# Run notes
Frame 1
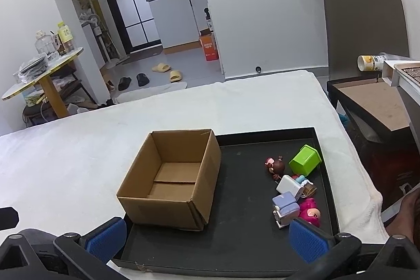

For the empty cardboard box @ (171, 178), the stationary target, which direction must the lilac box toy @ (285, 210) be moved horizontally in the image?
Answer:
left
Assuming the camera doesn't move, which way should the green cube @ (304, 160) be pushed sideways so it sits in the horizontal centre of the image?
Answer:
left
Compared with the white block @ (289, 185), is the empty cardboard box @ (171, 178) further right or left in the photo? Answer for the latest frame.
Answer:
left
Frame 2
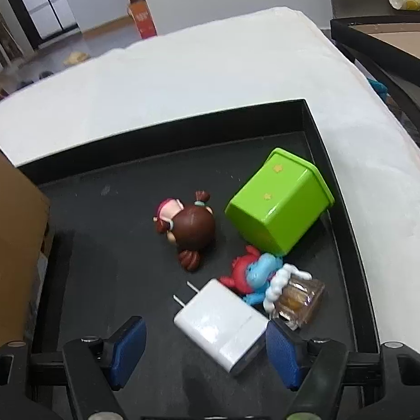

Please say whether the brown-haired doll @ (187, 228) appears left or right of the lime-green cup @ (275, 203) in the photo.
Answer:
left
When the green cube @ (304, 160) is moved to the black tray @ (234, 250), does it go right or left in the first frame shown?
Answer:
left
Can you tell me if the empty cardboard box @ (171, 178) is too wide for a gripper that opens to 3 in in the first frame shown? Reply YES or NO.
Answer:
YES
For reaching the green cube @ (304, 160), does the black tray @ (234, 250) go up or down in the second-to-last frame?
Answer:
up
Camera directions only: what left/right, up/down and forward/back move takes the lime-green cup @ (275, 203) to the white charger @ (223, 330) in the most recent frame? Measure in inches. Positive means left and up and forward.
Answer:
+1.2, -2.7, -0.4
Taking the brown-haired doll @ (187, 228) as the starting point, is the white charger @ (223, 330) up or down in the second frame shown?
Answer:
down
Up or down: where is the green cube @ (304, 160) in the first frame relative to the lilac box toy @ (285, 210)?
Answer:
up
